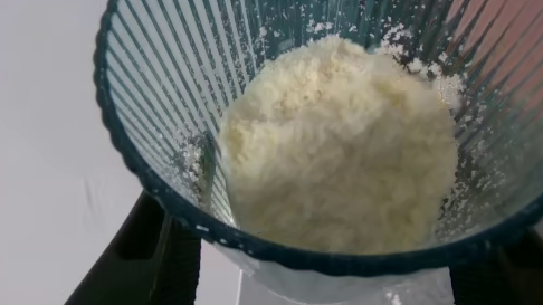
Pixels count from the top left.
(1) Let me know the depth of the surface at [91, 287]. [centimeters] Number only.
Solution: 7.3
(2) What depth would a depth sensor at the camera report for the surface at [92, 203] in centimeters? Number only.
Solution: 46.0
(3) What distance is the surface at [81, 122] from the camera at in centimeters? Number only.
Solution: 40.3
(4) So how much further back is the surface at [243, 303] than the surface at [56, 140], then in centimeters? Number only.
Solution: 33.8
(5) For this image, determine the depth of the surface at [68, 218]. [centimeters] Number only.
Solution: 45.8
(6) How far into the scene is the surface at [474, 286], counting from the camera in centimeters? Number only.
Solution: 8.6
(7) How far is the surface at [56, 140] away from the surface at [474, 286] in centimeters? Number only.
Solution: 42.7
